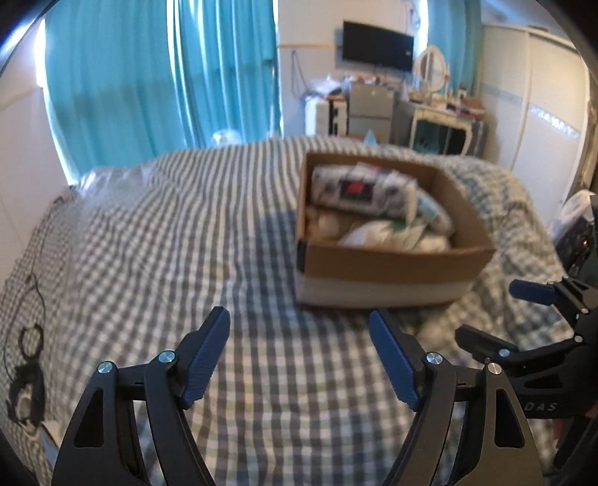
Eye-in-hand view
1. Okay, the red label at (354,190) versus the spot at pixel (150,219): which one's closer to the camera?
The red label at (354,190) is closer.
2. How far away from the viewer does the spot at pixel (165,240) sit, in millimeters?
303 mm or so.
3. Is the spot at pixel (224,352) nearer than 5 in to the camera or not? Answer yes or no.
No
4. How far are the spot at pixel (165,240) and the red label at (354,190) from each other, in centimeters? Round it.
27 cm or so.
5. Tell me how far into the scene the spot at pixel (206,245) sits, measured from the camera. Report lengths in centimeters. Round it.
I'd say 31 cm.
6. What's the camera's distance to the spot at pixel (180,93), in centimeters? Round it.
148 cm or so.
